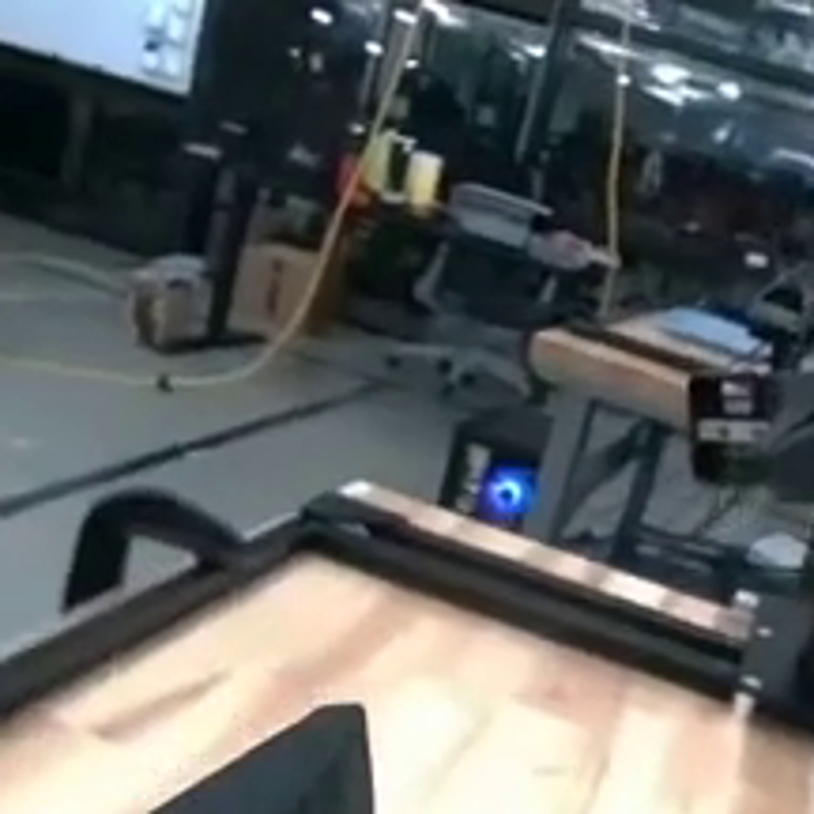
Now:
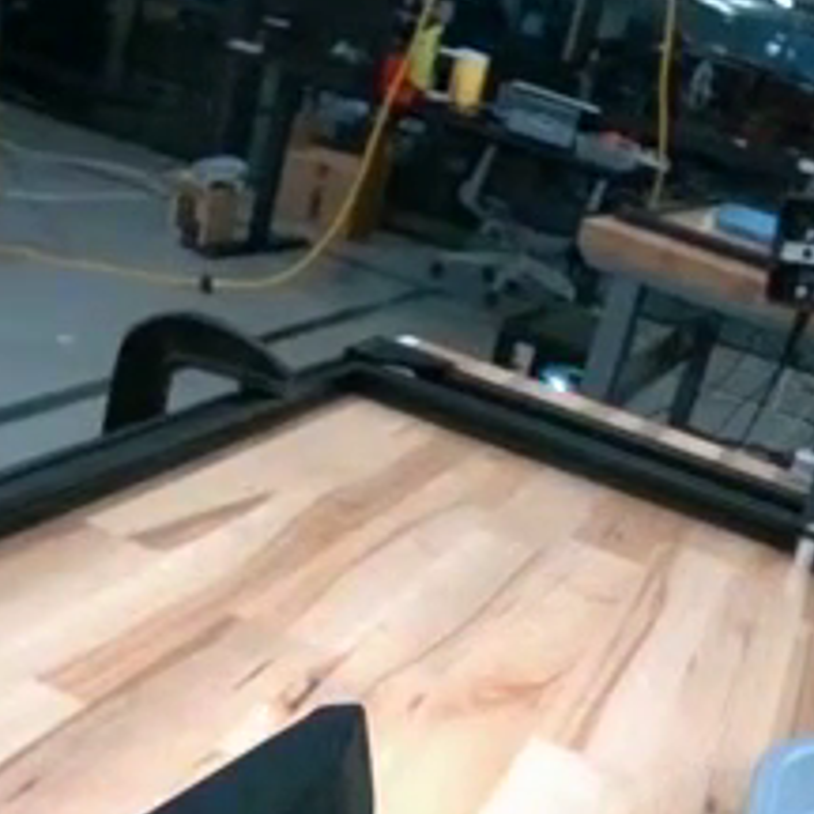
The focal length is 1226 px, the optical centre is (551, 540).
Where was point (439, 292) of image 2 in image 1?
[395, 385]
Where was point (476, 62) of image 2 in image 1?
[430, 164]
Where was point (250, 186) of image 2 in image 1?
[207, 282]
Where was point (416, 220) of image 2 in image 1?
[373, 308]
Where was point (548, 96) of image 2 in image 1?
[500, 197]
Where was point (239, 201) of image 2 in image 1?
[196, 298]
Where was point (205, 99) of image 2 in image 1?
[164, 195]
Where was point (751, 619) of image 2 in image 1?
[689, 785]
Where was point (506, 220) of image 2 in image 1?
[461, 315]
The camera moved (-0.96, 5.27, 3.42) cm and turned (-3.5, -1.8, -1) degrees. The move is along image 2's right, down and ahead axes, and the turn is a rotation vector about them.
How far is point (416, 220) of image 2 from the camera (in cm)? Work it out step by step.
In image 1: (373, 308)
Lens distortion: small
Corrected for the turn = (373, 308) rotated by (3.5, 1.8, 1) degrees = (415, 228)
Disparity in y = 228 - 220 = 8 px, too small to triangulate
Depth ≈ 540.9 cm
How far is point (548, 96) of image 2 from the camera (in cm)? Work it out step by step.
In image 1: (500, 197)
Lens distortion: small
Corrected for the turn = (500, 197) rotated by (3.5, 1.8, 1) degrees = (545, 115)
Disparity in y = 115 - 96 = 19 px
Pixels from centre = 115 - 540 = -425 px
Depth = (focal length · move down - pixels from centre · move ahead) / disparity = (1226 · 5.27 - (-425) · 3.42) / 19 = (6461.02 - (-1453.5)) / 19 = 7914.52 / 19 = 416.6 cm
